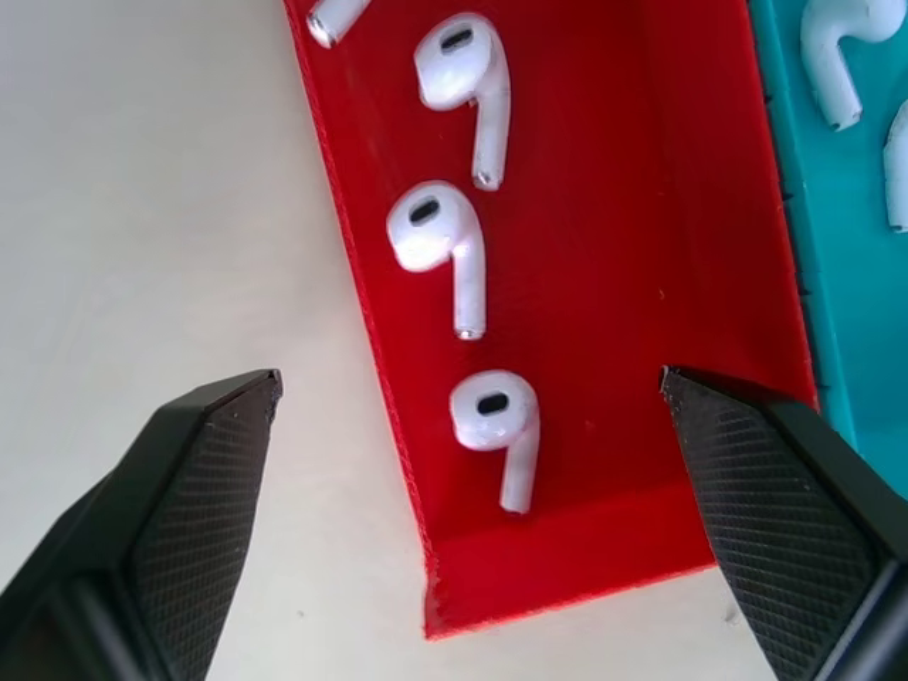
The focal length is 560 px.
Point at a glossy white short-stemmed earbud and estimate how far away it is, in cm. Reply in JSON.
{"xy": [493, 405], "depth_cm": 12.9}
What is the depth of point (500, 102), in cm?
13.1
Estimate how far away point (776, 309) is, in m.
0.102
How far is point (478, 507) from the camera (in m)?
0.136
